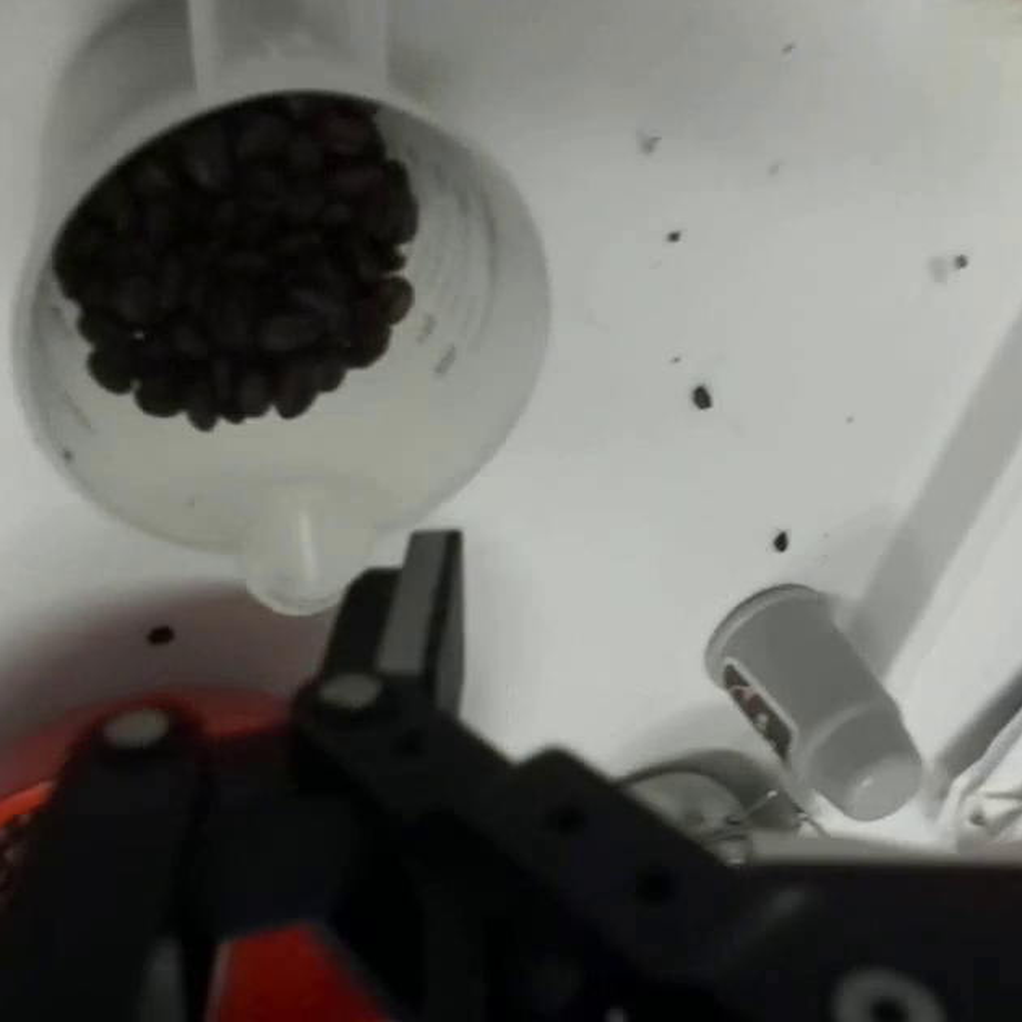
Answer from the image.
Starting at the grey shaker and applying the offset to the jug twice, on which side of the jug do you land, right or left?
Answer: left
Say someone nudges the grey shaker straight away from the middle of the picture. Would it slide left or right?
Answer: right
Dragging both straight at the camera, does the grey shaker reach it before the jug?
Answer: no
